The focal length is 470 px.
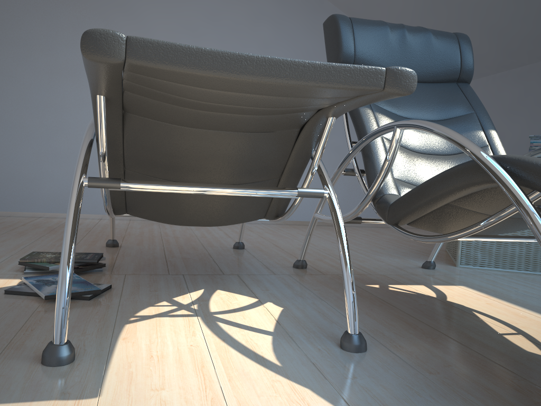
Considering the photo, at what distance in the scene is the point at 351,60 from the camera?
2.13m

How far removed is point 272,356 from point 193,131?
68 cm

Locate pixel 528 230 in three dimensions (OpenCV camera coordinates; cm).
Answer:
(145, 15, 263)

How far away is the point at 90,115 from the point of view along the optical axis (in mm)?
4126

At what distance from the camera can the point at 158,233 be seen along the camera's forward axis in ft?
11.4

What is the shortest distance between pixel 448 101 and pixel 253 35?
271 centimetres

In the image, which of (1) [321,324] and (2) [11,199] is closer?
(1) [321,324]

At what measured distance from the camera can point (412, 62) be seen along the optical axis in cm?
224

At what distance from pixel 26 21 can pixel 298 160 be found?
11.3ft

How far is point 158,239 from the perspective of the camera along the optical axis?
3181mm

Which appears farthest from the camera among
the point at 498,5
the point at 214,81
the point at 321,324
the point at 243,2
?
the point at 243,2

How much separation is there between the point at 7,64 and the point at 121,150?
3155 mm

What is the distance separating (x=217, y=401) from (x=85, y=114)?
146 inches

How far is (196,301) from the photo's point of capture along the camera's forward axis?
5.55ft

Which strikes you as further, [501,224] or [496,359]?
[501,224]

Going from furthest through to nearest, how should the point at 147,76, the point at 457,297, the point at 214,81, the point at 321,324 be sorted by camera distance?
the point at 457,297 > the point at 321,324 > the point at 147,76 > the point at 214,81

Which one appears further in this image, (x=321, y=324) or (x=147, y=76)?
(x=321, y=324)

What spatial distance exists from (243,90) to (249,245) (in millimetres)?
2275

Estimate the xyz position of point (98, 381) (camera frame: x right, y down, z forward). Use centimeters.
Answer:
(-37, 39, 101)

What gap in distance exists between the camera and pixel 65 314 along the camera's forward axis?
1127 millimetres

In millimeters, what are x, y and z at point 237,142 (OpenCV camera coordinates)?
(-103, -189, 1461)

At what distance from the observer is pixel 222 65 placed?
822mm

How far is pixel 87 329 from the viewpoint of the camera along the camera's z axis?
134 centimetres
